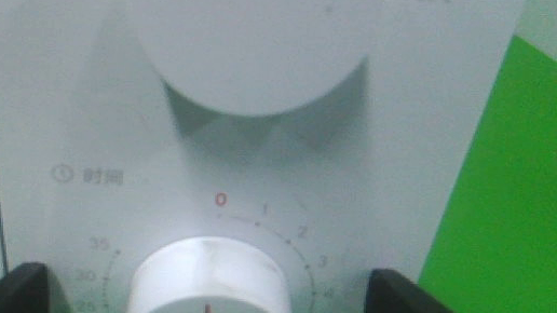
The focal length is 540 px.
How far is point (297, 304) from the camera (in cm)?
12.5
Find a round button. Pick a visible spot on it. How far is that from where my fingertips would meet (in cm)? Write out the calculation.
Where the fingertips would meet: pixel (212, 302), depth ≈ 12.0 cm
Round button: pixel (253, 16), depth ≈ 7.6 cm
Forward = object depth - fingertip depth = 7.6 - 12.0 = -4.4 cm
Right of the fingertips ≈ 0.6 cm
Down from the fingertips ≈ -5.2 cm
Straight-line distance = sqrt(forward^2 + right^2 + down^2) = sqrt((-4.4)^2 + 0.6^2 + (-5.2)^2) = 6.8 cm
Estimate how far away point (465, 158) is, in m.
0.11
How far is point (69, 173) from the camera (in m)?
0.11
